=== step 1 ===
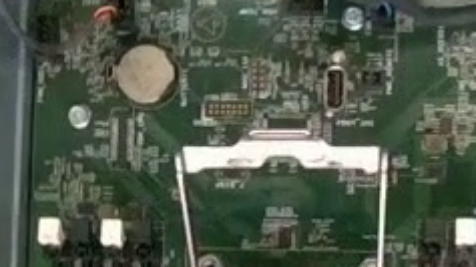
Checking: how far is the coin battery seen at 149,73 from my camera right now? Maybe 27.1 cm.
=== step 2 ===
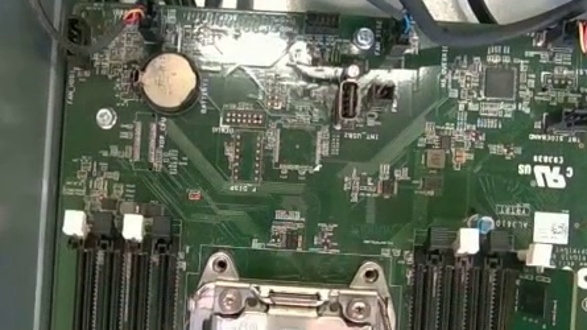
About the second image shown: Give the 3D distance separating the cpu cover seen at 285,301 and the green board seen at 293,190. They're about 4.1 cm apart.
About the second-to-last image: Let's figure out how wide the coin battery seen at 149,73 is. Looks like 2.0 cm.
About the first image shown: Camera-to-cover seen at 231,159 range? 23.1 cm, roughly.
